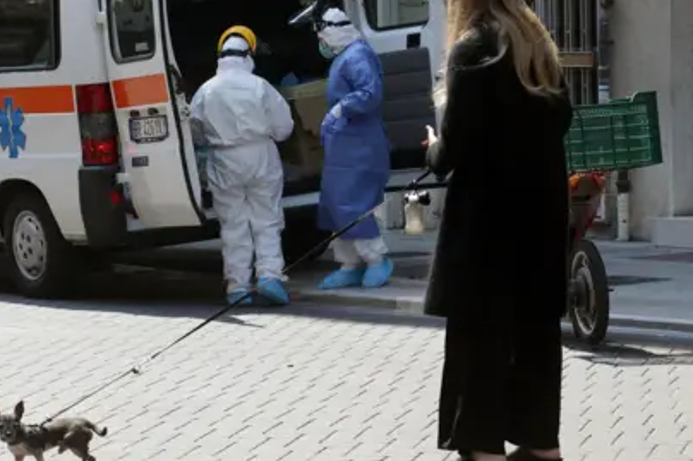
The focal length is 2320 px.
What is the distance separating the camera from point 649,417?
953 cm

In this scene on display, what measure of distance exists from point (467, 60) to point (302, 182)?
6.98m

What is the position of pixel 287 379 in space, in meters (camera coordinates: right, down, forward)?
(-0.27, 0.69, 10.78)

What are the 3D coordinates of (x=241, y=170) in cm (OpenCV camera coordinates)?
(-64, -36, 1399)

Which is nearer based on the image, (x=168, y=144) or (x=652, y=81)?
(x=168, y=144)

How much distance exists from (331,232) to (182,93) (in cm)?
188

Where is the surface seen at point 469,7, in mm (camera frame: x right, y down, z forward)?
(443, -806, 8383)

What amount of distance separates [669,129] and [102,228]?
15.6 feet

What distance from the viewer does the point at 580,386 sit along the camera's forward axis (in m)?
10.4

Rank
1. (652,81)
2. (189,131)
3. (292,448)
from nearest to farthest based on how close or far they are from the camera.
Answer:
(292,448) → (189,131) → (652,81)

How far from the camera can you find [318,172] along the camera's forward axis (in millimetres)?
15339

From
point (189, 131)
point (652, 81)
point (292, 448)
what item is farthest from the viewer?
point (652, 81)

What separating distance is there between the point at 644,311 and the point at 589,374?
2100 millimetres

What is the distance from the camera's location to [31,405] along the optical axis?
1017 cm

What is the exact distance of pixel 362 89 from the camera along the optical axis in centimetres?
1413

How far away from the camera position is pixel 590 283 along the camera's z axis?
11698 mm

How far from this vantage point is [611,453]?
343 inches

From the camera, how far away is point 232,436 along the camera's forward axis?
30.3 feet

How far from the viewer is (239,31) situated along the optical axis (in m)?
14.2

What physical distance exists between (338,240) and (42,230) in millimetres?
1888

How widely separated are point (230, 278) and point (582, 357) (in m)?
3.31

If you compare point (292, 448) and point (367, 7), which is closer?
point (292, 448)

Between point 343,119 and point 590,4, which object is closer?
point 343,119
